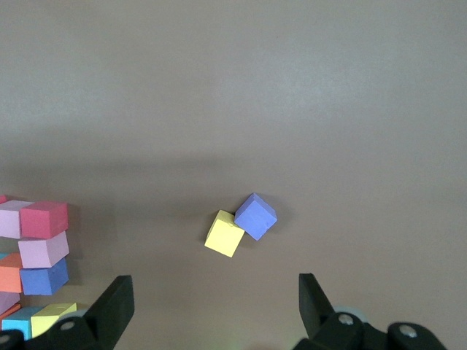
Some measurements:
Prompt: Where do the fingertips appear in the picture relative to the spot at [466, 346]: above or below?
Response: The fingertips appear above the spot at [466, 346] in the picture.

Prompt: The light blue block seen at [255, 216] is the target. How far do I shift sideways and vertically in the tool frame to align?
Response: Move the gripper 2.1 in right and 2.4 in down.

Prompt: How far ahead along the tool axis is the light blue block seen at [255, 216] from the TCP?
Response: It's 14.4 in.

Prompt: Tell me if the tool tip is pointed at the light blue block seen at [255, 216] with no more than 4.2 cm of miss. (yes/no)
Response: No.

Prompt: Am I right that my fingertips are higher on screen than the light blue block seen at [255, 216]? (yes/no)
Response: No.

